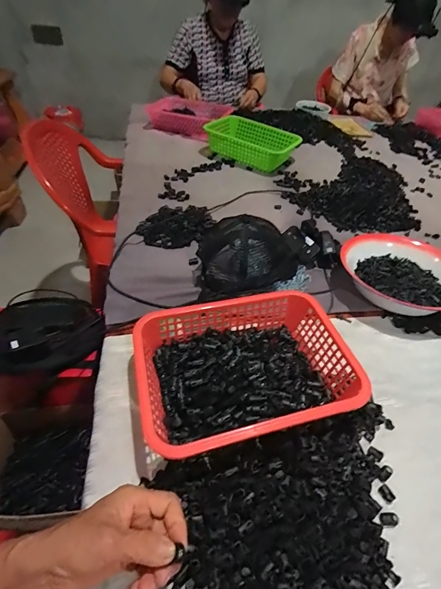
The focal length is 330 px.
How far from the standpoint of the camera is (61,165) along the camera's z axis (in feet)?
3.022

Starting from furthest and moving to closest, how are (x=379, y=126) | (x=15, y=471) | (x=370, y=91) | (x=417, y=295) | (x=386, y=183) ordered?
(x=370, y=91), (x=379, y=126), (x=386, y=183), (x=15, y=471), (x=417, y=295)

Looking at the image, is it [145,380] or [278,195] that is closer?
[145,380]

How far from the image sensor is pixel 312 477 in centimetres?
39.1

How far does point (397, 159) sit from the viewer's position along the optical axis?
127.7cm

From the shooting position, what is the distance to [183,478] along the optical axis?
1.348 feet

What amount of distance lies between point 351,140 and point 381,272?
856 mm

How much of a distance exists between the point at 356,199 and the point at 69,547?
92.8 cm

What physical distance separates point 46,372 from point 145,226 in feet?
1.282

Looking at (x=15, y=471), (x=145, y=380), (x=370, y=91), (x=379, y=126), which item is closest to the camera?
(x=145, y=380)

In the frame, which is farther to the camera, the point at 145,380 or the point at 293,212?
the point at 293,212

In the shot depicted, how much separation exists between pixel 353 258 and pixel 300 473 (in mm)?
499

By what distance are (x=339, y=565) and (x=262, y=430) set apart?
0.499 ft

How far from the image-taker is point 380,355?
0.586 m

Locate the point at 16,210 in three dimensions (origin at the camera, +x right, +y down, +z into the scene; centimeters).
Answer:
(-81.1, -33.2, 131.6)

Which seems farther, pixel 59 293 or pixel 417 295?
pixel 59 293

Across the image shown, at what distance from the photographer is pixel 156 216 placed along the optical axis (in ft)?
2.662

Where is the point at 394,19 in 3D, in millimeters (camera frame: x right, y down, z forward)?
(785, -1243, 1498)

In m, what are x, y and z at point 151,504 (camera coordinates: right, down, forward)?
(-0.062, 0.190, 0.300)

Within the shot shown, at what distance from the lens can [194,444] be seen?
1.228 feet

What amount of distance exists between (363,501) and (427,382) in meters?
0.255

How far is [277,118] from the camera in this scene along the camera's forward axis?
1348 mm

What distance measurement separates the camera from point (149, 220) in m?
0.793
